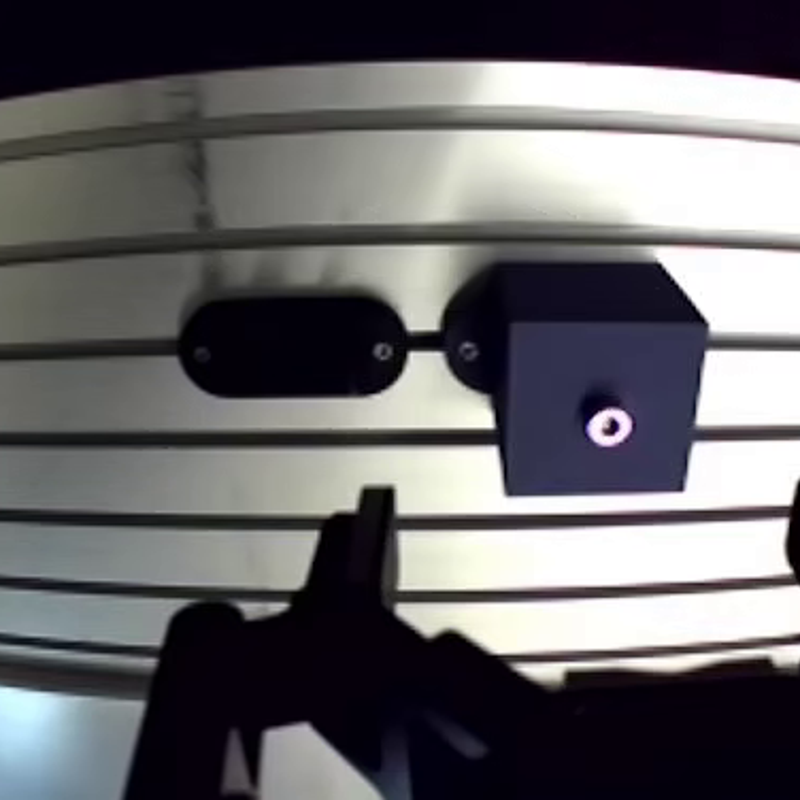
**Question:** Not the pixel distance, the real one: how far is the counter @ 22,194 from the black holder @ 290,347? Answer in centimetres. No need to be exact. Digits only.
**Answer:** 15

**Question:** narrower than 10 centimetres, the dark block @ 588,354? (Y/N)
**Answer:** Y

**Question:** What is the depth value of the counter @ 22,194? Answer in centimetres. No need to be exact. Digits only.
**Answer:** 33

